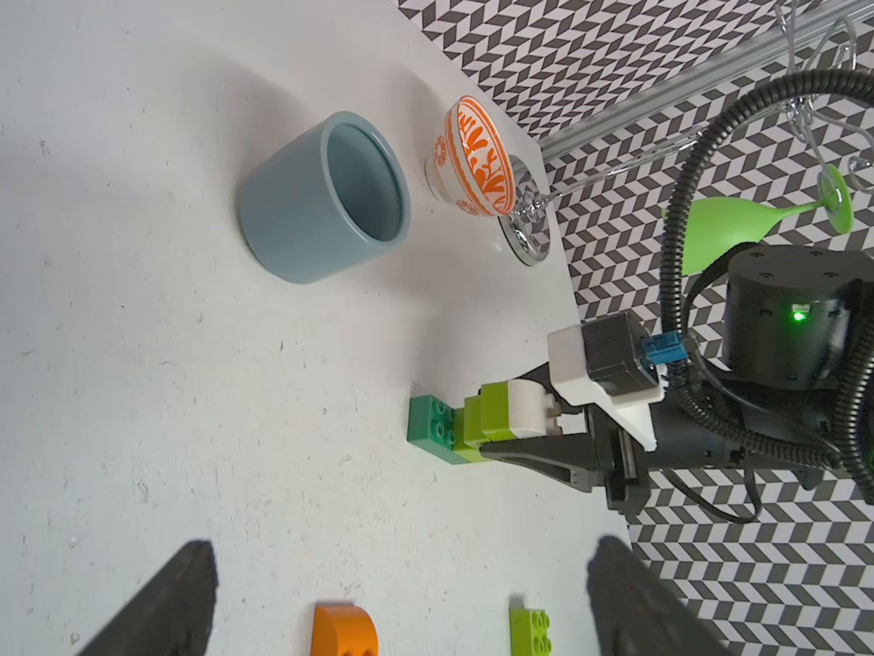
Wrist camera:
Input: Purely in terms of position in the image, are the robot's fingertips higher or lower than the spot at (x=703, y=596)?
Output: Higher.
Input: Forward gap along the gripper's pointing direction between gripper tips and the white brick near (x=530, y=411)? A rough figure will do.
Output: 19cm.
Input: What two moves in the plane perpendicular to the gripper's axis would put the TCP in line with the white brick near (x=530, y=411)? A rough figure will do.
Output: Right by 10cm, then down by 13cm.
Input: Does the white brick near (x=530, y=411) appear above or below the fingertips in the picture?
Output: Above.
